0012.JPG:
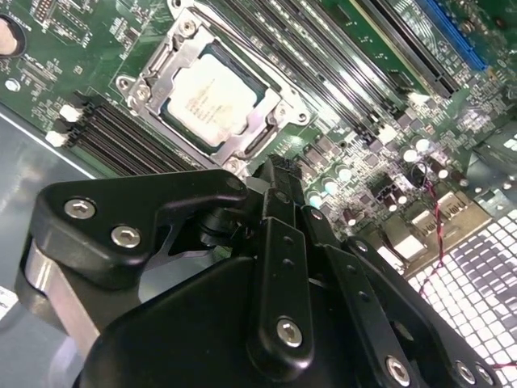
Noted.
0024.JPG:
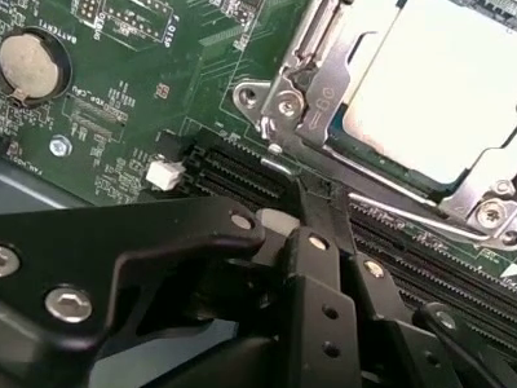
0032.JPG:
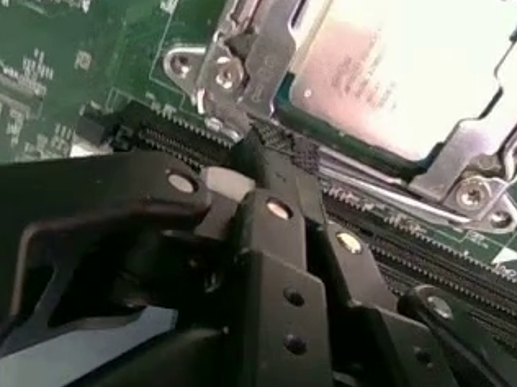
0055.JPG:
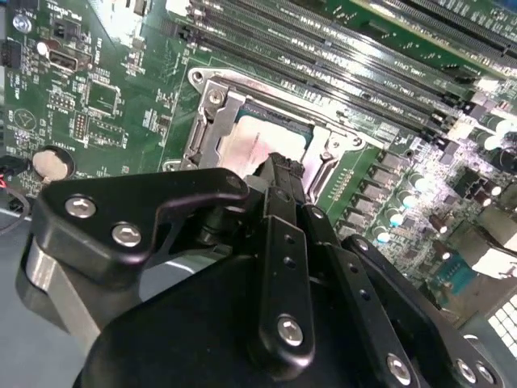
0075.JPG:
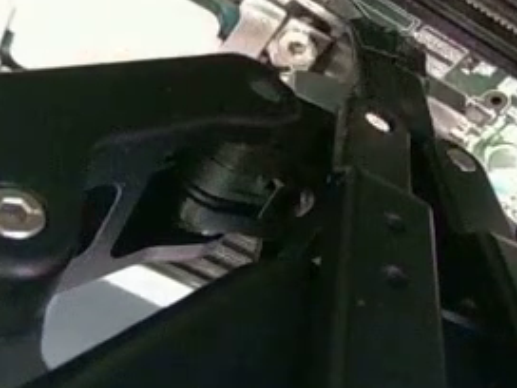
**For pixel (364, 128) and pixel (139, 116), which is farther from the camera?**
Pixel (364, 128) sits farther back.

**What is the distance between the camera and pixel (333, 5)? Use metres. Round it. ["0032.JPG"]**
About 0.15 metres.

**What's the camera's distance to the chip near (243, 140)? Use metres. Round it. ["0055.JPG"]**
About 0.17 metres from the camera.

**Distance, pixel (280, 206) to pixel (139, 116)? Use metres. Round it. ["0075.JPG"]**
About 0.03 metres, straight-line.

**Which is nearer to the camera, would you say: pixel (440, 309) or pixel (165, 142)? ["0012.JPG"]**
Pixel (440, 309) is in front.

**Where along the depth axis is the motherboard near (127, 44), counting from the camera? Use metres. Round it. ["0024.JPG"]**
That's 0.16 metres.

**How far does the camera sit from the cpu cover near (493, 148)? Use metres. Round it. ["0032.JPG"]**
It's roughly 0.16 metres from the lens.

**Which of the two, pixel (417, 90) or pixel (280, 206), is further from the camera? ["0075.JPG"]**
Pixel (417, 90), I'd say.

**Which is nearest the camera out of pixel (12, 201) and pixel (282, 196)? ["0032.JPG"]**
pixel (12, 201)

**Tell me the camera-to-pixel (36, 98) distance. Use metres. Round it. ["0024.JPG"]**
Depth: 0.17 metres.

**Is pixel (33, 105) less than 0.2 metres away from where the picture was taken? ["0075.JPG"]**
Yes.

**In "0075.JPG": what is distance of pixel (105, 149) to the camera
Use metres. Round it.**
Roughly 0.09 metres from the viewpoint.

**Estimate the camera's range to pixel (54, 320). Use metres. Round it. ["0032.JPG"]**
Roughly 0.10 metres.

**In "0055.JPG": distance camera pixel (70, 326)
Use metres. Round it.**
I'd say 0.07 metres.

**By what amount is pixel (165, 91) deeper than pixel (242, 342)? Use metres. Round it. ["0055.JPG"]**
By about 0.11 metres.

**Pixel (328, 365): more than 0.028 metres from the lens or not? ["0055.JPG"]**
Yes.

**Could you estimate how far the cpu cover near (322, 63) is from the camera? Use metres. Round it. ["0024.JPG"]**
That's 0.15 metres.

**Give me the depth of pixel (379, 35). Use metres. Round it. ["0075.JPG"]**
The camera is 0.15 metres from pixel (379, 35).

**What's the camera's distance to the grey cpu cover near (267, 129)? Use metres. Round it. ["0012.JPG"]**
0.20 metres.

